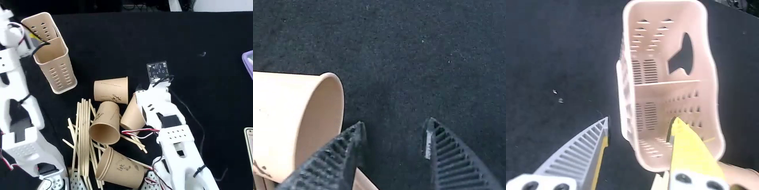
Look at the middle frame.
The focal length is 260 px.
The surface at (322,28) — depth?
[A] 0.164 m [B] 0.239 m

B

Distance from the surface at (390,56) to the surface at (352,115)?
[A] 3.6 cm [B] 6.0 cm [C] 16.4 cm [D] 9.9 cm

B

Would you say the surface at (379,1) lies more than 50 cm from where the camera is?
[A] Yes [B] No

B

